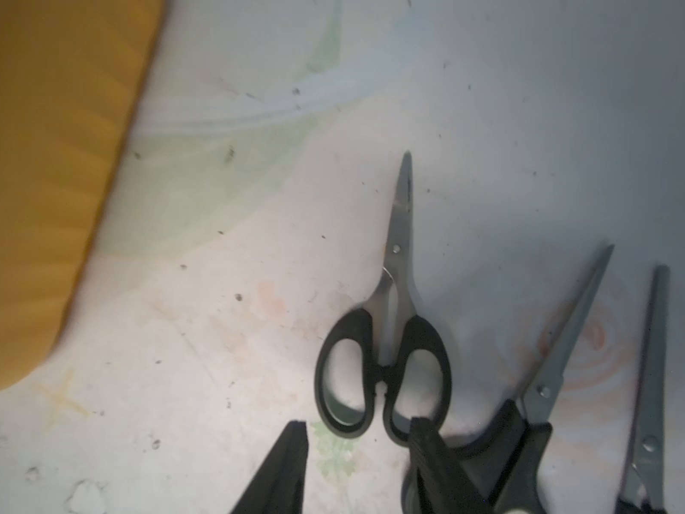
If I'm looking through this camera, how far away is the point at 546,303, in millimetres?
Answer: 124
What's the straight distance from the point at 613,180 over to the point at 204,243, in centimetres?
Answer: 18.8
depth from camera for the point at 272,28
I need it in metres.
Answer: 0.142
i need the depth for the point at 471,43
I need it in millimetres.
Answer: 132
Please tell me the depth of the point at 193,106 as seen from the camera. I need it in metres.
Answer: 0.146
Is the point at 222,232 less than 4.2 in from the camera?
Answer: No
